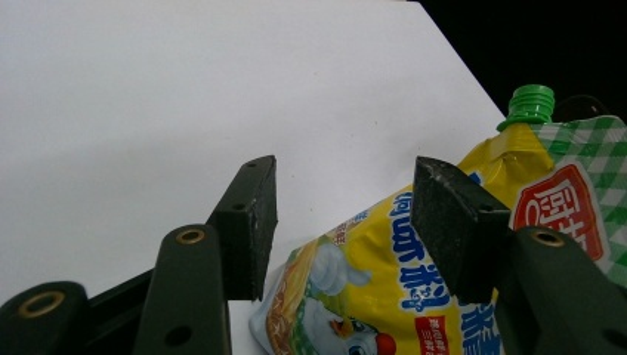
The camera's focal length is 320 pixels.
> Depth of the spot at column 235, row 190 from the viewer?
Its depth is about 8.5 cm.
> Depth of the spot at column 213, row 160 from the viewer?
Its depth is about 24.7 cm.
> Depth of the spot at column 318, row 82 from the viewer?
Its depth is about 35.5 cm.
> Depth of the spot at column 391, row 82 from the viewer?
Its depth is about 43.1 cm.
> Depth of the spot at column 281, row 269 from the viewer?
Its depth is about 23.6 cm.
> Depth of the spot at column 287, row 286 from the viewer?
Its depth is about 19.7 cm.
